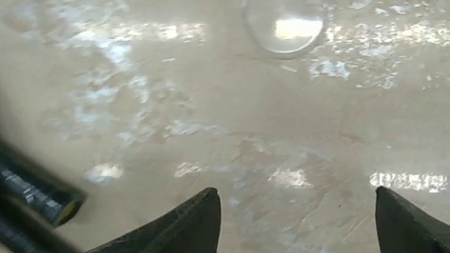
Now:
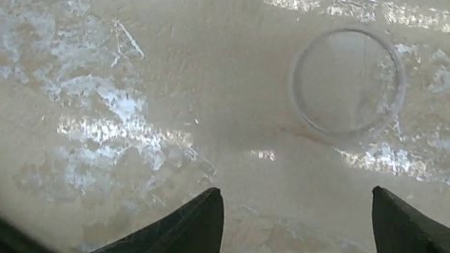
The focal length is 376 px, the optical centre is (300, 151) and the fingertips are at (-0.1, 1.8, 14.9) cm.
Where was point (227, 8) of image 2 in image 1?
out of view
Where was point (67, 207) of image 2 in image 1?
[76, 143]
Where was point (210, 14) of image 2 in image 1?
out of view
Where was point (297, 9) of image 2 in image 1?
out of view
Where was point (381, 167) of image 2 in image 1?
[324, 79]
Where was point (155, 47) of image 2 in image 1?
[136, 2]
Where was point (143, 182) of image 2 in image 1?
[134, 114]
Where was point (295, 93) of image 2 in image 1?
[245, 24]
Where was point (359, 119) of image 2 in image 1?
[299, 39]
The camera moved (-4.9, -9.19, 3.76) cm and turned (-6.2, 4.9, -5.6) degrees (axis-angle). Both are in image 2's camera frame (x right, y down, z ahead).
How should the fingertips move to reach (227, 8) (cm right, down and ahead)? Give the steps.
Match in image 1: out of view, so can't triangulate
Depth by eye ≈ 20.5 cm
Right of the camera = (x − centre x) × depth / focal length = (227 − 300) × 20.5 / 376 = -4.0 cm
Down from the camera = (y − centre y) × depth / focal length = (8 − 151) × 20.5 / 376 = -7.8 cm
From the fingertips = (right, down, depth) − fingertips = (-4.0, -7.8, 20.5) − (-0.1, 1.8, 14.9) = (-3.9, -9.6, 5.6) cm
If I closed now, would that point be between the fingertips? no
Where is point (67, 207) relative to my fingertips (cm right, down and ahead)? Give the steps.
Match in image 1: (76, 143)
Lens distortion: small
With the camera's turn undone = (76, 143) rotated by (6.2, -4.9, 5.6) degrees = (31, 75)
Parallax in y = 75 − 207 = -132 px
Pixels from centre = 75 − 151 = -76 px
Depth = (focal length × move down − pixels from centre × move ahead) / parallax = (376 × (-9.19) − (-76) × 3.76) / (-132) = (-3455.44 − (-285.76)) / (-132) = -3169.68 / (-132) = 24.0 cm
Right of the camera ≈ -15.1 cm
Down from the camera ≈ 3.7 cm
From the fingertips = (right, down, depth) − fingertips = (-15.1, 3.7, 24.0) − (-0.1, 1.8, 14.9) = (-15.0, 1.9, 9.1) cm
If I closed now, would that point be between the fingertips? no
